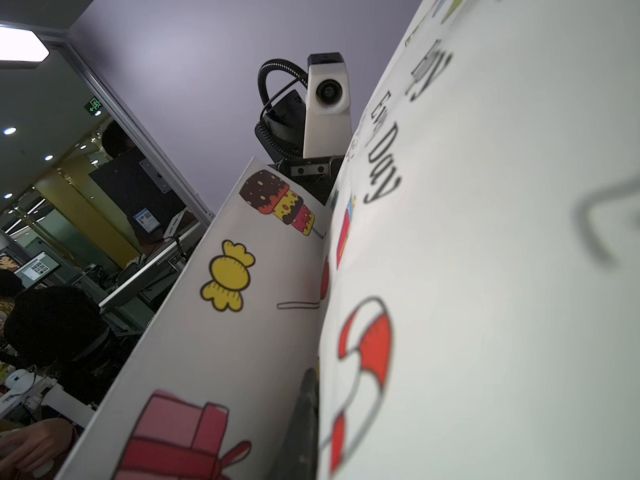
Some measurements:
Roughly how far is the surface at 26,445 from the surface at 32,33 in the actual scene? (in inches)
33.1 inches

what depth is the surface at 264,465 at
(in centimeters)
8.9 centimeters

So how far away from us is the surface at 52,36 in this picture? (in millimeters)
564 millimeters

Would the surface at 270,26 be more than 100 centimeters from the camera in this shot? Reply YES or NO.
NO

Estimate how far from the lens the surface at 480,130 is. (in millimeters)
52 millimeters

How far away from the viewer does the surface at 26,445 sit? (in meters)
0.629 meters

